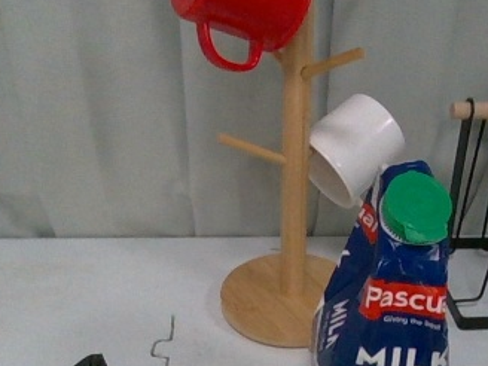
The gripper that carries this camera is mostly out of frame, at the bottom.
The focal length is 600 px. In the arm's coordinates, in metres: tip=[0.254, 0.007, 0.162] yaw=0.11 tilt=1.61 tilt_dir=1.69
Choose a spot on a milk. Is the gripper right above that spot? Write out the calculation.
Milk: at (384, 345)
Spot straight below the gripper: below the picture
Error right in the picture ≈ 0.039 m
Error up in the picture ≈ 0.141 m
Picture right, in the arm's axes = (cos(yaw), sin(yaw)) = (cos(0.11), sin(0.11)) = (0.994, 0.110)
Picture up, in the arm's axes = (-sin(yaw), cos(yaw)) = (-0.110, 0.994)
Move = error right × picture right + error up × picture up = 0.039 × (0.994, 0.110) + 0.141 × (-0.110, 0.994) = (0.023, 0.144) m
New position = tip + move = (0.254, 0.007) + (0.023, 0.144) = (0.277, 0.151) m
Length of the move = √(0.023² + 0.144²) = 0.146 m
Lined up (within 0.02 m)? 0.146 ≥ 0.02, so no
